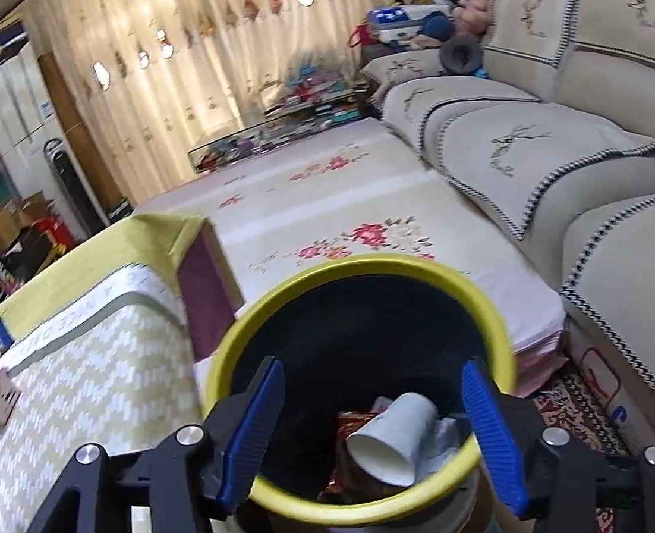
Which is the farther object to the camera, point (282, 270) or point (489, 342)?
point (282, 270)

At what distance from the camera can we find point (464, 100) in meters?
1.268

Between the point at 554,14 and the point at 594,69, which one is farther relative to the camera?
the point at 554,14

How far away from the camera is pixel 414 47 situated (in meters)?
1.769

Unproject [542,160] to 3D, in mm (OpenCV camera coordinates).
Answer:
(513, -262, 748)

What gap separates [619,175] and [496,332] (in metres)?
0.745

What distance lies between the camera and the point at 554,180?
696 millimetres

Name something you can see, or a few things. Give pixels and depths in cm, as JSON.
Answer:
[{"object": "paper cup", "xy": [397, 438], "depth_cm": 31.8}, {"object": "yellow-rimmed bin", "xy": [257, 313], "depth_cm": 32.2}]

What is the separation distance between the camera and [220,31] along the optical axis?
2.203 metres

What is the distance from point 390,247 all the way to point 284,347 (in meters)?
0.837

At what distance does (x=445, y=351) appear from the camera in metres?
0.323

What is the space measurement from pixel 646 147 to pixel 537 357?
2.188 feet

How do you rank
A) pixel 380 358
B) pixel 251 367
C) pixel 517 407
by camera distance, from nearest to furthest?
pixel 517 407
pixel 251 367
pixel 380 358

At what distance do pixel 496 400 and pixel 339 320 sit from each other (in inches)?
10.71

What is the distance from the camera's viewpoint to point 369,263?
1.073ft

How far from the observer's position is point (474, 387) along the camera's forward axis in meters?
0.100

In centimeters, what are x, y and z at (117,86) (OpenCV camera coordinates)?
(-164.3, -135.2, 220.8)

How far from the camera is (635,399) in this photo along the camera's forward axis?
0.503 metres
